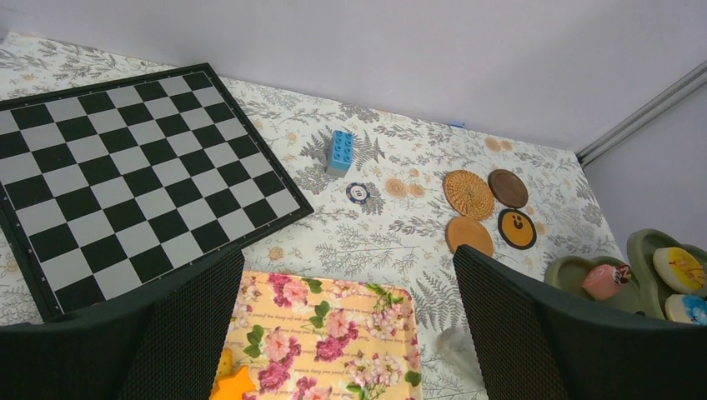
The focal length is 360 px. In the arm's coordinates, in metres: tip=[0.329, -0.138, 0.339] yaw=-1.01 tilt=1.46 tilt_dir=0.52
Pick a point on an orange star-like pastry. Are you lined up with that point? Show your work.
Orange star-like pastry: at (237, 385)
Where the gripper would land if lowered straight down: (256, 366)
Gap right in the image ≈ -0.019 m
Gap up in the image ≈ -0.022 m
Image right, in the arm's axes = (cos(yaw), sin(yaw)) = (cos(-1.01), sin(-1.01)) = (0.532, -0.847)
Image up, in the arm's axes = (-sin(yaw), cos(yaw)) = (0.847, 0.532)
Move = gap right × image right + gap up × image up = -0.019 × (0.532, -0.847) + (-0.022) × (0.847, 0.532) = (-0.029, 0.004) m
New position = tip + move = (0.329, -0.138) + (-0.029, 0.004) = (0.300, -0.134) m
Length of the move = √((-0.029)² + 0.004²) = 0.029 m
Lined up (within 0.02 m)? 0.029 ≥ 0.02, so no
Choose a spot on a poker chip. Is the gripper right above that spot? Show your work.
Poker chip: at (357, 191)
Where the gripper would land if lowered straight down: (256, 366)
Gap right in the image ≈ 0.122 m
Gap up in the image ≈ 0.269 m
Image right, in the arm's axes = (cos(yaw), sin(yaw)) = (cos(-1.01), sin(-1.01)) = (0.532, -0.847)
Image up, in the arm's axes = (-sin(yaw), cos(yaw)) = (0.847, 0.532)
Move = gap right × image right + gap up × image up = 0.122 × (0.532, -0.847) + 0.269 × (0.847, 0.532) = (0.293, 0.040) m
New position = tip + move = (0.329, -0.138) + (0.293, 0.040) = (0.622, -0.098) m
Length of the move = √(0.293² + 0.040²) = 0.296 m
Lined up (within 0.02 m)? 0.296 ≥ 0.02, so no
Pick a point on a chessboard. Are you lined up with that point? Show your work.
Chessboard: at (146, 179)
Where the gripper would land if lowered straight down: (256, 366)
Gap right in the image ≈ -0.170 m
Gap up in the image ≈ 0.208 m
Image right, in the arm's axes = (cos(yaw), sin(yaw)) = (cos(-1.01), sin(-1.01)) = (0.532, -0.847)
Image up, in the arm's axes = (-sin(yaw), cos(yaw)) = (0.847, 0.532)
Move = gap right × image right + gap up × image up = -0.170 × (0.532, -0.847) + 0.208 × (0.847, 0.532) = (0.086, 0.255) m
New position = tip + move = (0.329, -0.138) + (0.086, 0.255) = (0.415, 0.117) m
Length of the move = √(0.086² + 0.255²) = 0.269 m
Lined up (within 0.02 m)? 0.269 ≥ 0.02, so no
